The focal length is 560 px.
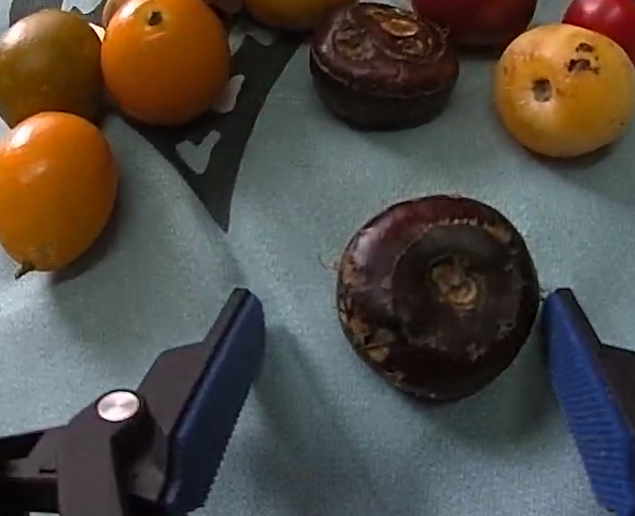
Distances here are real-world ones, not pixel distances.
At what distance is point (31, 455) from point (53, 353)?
0.054 meters

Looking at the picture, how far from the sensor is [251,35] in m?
0.174

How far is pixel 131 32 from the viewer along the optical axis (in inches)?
5.11

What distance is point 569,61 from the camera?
0.120 metres

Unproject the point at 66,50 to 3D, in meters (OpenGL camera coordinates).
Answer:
(-0.071, 0.053, -0.137)

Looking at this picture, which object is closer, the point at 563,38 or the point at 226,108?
the point at 563,38

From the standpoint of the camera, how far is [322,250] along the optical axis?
0.137 m

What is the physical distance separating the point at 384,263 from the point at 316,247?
0.094 ft

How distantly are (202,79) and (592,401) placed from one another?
0.120 meters

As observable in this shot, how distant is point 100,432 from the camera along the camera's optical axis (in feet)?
0.247

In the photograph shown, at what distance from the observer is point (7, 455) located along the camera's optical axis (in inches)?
3.13

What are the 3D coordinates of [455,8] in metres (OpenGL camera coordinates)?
(0.040, 0.072, -0.148)

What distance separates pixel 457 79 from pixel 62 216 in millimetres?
109

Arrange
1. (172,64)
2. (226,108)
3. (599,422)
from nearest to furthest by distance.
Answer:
1. (599,422)
2. (172,64)
3. (226,108)

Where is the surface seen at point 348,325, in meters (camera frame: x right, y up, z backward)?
(0.006, -0.014, -0.114)

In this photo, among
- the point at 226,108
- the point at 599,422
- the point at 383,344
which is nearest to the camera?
the point at 599,422

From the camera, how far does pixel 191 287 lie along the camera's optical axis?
0.441ft

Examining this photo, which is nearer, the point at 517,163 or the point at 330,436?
the point at 330,436

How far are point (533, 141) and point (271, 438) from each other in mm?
98

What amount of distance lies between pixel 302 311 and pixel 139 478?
0.214 ft

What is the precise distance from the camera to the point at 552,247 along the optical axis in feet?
0.431

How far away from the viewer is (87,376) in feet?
0.412
